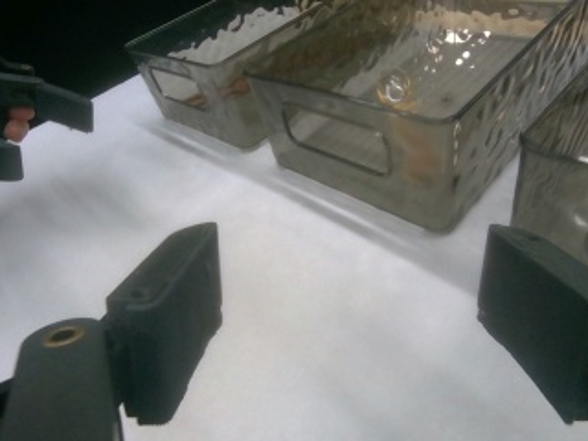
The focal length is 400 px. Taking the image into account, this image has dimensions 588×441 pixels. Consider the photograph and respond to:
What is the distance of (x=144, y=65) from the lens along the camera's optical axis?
0.371 meters

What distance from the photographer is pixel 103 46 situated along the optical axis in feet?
1.779

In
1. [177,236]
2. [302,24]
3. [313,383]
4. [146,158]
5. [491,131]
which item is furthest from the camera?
[146,158]

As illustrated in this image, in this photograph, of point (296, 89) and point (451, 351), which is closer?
point (451, 351)

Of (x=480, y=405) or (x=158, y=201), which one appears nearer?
(x=480, y=405)

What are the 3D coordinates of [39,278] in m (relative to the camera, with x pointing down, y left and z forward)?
(0.041, 0.177, 0.287)

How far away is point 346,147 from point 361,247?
0.101 m

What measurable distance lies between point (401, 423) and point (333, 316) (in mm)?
60

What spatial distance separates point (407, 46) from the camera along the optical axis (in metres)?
0.384

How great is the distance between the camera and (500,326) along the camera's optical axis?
0.086m

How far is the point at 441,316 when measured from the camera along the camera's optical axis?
7.49 inches

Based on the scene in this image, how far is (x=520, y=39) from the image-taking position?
360 millimetres

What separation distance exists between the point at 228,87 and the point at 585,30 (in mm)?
248

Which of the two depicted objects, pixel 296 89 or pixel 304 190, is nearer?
pixel 296 89

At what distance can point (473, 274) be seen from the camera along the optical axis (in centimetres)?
20.3

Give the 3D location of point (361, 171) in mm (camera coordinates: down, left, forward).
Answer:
(-29, -41, 239)

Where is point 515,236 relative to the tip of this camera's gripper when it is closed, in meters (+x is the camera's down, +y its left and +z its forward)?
(-0.003, -0.034, -0.027)

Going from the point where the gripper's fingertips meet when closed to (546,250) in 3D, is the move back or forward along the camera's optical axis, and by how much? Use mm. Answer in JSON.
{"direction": "back", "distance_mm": 33}

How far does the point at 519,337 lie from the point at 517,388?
4.02 inches

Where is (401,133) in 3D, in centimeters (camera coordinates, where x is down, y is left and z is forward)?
(-4.3, -5.3, 19.3)

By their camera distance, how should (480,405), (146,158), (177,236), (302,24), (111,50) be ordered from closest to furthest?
(177,236)
(480,405)
(302,24)
(146,158)
(111,50)

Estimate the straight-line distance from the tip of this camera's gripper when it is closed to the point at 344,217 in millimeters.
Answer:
146

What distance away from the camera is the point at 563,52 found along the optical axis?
24.0 cm

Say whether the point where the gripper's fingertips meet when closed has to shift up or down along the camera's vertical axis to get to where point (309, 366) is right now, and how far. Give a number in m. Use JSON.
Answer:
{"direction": "down", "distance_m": 0.063}

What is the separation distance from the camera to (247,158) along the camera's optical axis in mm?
333

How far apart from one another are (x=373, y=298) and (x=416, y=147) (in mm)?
80

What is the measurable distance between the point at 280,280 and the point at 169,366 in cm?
16.4
